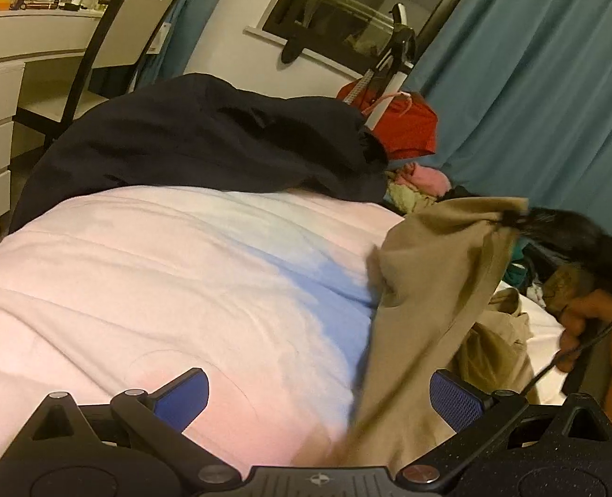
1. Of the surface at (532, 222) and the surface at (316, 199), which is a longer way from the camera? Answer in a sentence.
I'd go with the surface at (316, 199).
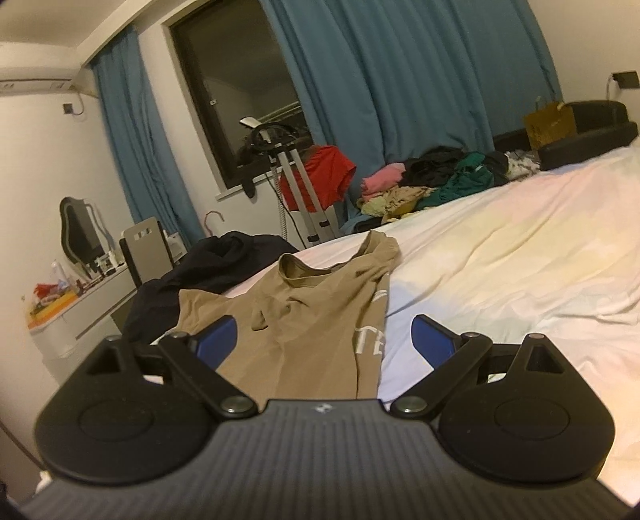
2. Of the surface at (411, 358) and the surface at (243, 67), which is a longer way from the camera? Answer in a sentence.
I'd go with the surface at (243, 67).
